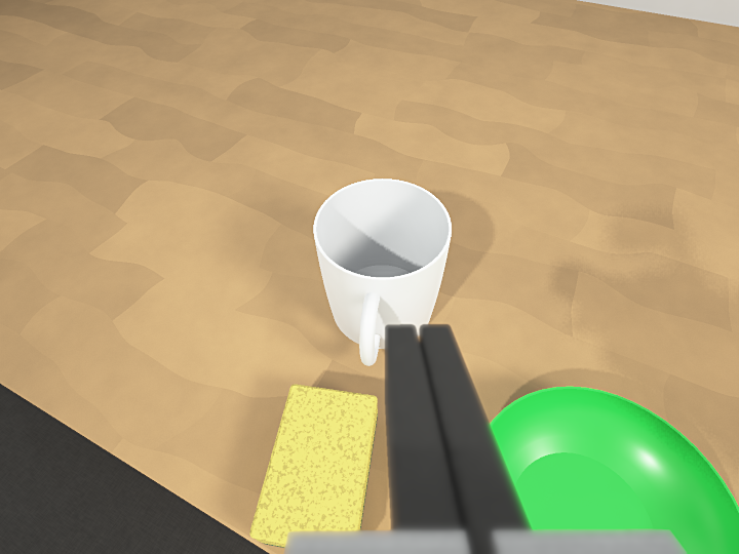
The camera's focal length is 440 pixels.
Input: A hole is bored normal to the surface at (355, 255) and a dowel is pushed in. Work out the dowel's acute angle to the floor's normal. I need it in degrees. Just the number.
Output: 86
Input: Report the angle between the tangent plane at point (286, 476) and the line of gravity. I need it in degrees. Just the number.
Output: 90
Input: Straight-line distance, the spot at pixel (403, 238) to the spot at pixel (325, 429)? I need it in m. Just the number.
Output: 0.17
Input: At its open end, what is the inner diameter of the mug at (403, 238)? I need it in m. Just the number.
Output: 0.09
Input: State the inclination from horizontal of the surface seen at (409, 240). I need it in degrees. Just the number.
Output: 87
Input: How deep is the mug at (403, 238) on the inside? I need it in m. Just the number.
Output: 0.10
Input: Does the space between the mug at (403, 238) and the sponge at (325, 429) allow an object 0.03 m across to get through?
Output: no
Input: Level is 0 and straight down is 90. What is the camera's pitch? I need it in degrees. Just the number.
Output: 53
